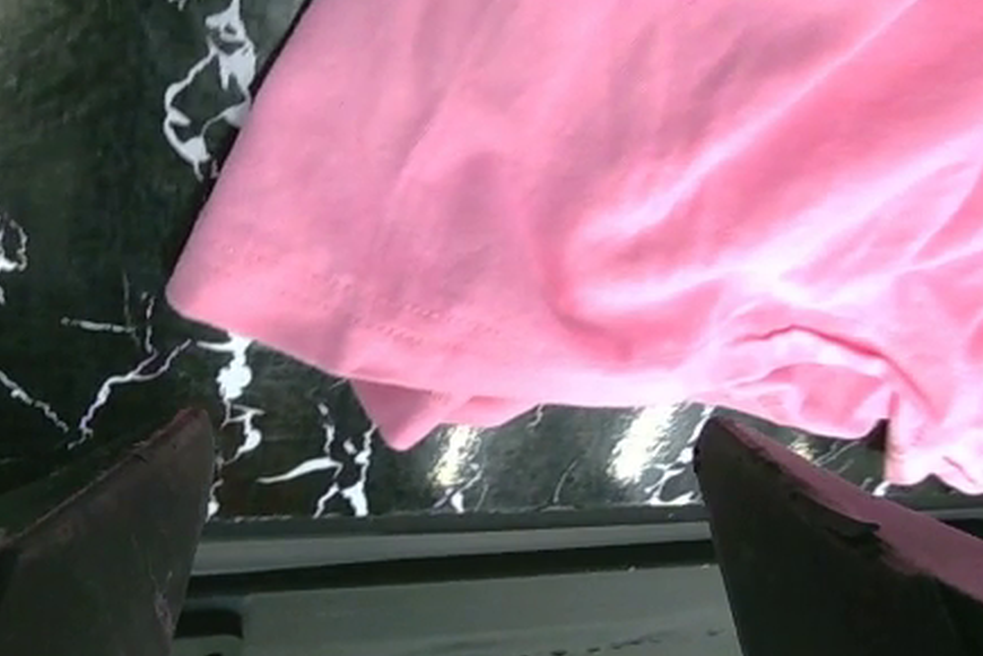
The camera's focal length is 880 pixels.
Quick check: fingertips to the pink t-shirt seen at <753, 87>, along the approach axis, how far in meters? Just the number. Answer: 0.072
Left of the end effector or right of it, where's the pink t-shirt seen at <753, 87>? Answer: right
